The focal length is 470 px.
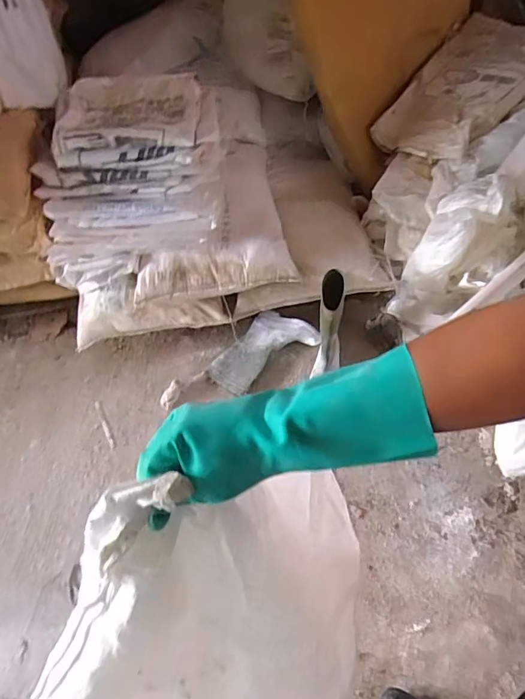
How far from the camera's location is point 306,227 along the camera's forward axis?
173.2 centimetres

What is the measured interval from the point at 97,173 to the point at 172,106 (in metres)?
0.32

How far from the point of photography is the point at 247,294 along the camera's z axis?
1633mm

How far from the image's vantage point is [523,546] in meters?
1.24

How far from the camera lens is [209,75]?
2.11m

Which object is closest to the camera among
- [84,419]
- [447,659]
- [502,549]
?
[447,659]

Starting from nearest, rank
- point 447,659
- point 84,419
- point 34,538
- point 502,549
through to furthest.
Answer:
point 447,659
point 502,549
point 34,538
point 84,419

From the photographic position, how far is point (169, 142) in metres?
1.42

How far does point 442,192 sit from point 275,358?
80.3cm

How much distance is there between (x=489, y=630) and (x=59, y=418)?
1406 mm

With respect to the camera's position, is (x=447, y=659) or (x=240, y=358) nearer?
(x=447, y=659)

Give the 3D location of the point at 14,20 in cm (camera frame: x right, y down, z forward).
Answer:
(-75.0, -99.4, 143.2)

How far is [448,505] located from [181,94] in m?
1.49

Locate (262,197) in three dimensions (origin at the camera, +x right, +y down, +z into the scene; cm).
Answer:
(0.1, -55.9, 174.5)

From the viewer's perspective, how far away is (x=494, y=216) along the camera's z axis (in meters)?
1.47

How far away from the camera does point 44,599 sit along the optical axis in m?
1.27

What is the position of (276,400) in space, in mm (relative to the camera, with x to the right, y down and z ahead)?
(12, 42, 398)

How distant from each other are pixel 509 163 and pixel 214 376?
1.19m

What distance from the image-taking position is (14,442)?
158.6 centimetres

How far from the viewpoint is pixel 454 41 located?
1784 mm

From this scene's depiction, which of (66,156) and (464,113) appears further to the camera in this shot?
(464,113)

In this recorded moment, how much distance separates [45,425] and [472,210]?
1547 mm
